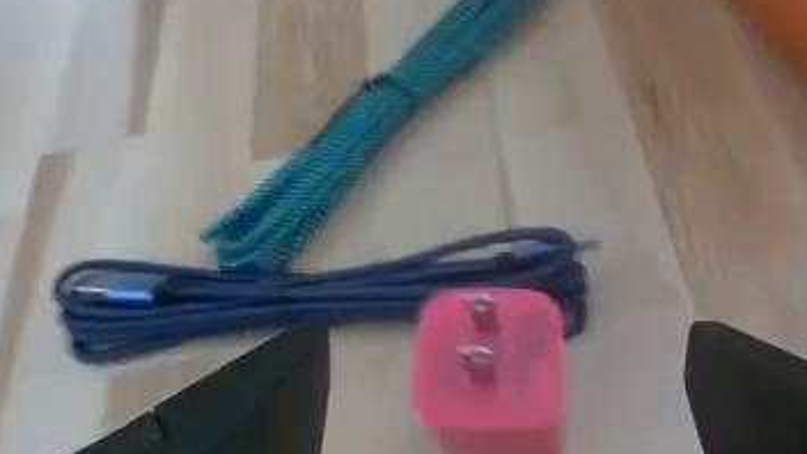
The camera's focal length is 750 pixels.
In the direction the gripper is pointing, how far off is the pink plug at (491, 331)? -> 58 mm
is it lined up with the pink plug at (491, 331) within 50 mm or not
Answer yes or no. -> yes
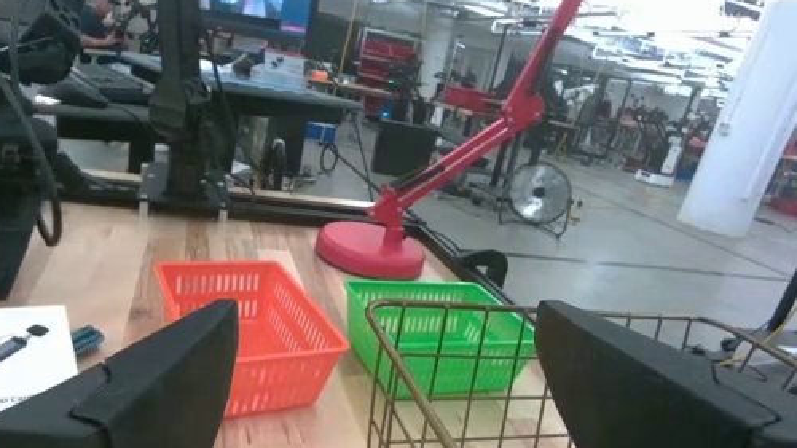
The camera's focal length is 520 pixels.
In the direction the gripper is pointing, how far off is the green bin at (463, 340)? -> 318 mm
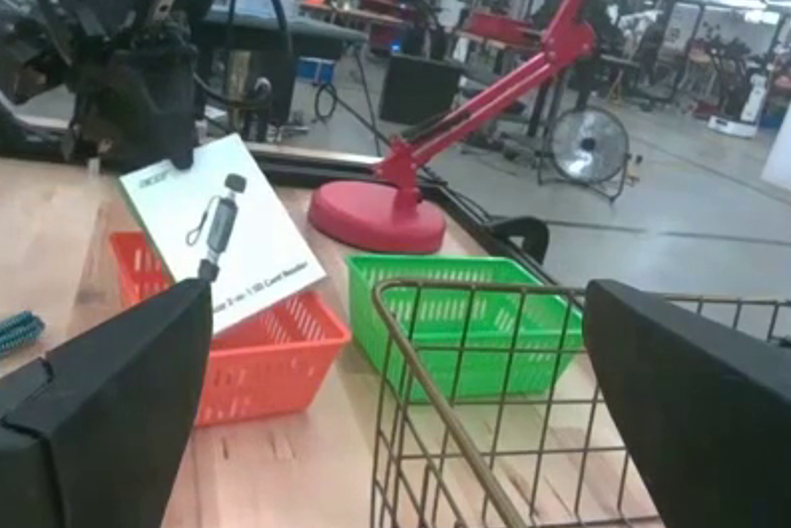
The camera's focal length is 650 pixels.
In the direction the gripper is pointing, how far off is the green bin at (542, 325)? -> 315 mm
